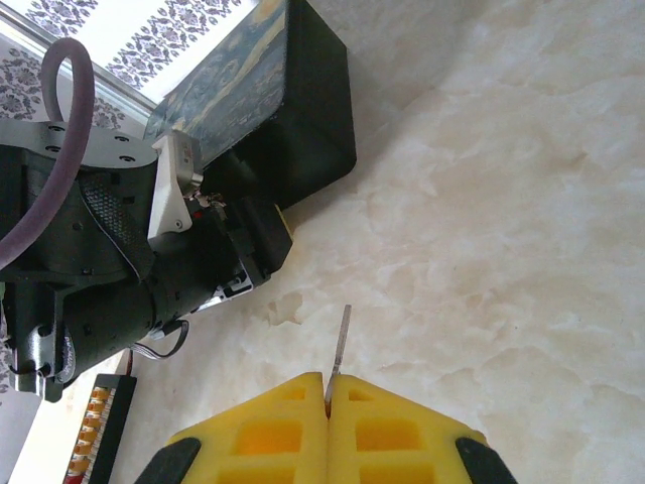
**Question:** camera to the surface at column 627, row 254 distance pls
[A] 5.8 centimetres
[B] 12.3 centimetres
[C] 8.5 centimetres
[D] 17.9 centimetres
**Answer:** D

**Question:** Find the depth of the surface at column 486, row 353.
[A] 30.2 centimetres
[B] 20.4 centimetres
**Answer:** B

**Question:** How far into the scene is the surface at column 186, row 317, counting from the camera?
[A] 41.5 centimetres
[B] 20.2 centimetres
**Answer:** A

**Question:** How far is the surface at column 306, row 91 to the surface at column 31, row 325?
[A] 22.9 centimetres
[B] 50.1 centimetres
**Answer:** A

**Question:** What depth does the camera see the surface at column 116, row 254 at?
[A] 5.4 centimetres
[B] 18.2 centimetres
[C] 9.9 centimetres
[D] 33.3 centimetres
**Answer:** B

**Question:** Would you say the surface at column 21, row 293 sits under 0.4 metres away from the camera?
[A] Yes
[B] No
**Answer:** A

